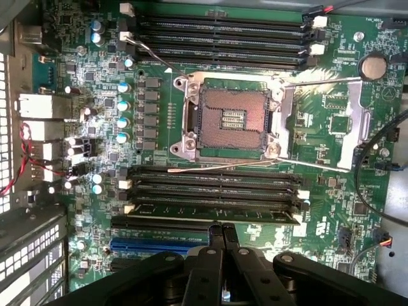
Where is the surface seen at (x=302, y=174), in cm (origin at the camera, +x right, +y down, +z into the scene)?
(8.7, 1.6, 21.9)

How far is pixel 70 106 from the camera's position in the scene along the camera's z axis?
211mm

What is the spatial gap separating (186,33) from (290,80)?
93mm

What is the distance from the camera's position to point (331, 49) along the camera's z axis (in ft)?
0.672

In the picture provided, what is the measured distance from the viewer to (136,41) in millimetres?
193

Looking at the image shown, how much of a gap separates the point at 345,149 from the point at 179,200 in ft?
0.441

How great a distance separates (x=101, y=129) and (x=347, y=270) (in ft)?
0.840

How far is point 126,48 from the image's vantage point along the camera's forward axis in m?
0.193

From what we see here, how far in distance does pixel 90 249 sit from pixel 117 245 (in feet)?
0.106

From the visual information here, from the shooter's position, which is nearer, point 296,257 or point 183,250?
point 296,257

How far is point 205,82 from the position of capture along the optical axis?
20.9cm

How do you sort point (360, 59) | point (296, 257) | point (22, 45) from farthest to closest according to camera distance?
point (360, 59) > point (22, 45) > point (296, 257)

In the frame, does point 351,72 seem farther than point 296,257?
Yes

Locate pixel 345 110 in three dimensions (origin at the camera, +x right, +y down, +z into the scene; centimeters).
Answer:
(12.0, -3.9, 21.1)

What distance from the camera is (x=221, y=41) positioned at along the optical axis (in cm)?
20.3

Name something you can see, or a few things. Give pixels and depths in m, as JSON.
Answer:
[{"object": "empty processor socket", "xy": [233, 120], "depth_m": 0.212}, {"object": "ram", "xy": [213, 207], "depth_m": 0.219}]

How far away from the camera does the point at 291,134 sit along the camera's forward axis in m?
0.209

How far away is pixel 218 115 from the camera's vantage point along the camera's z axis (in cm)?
21.1
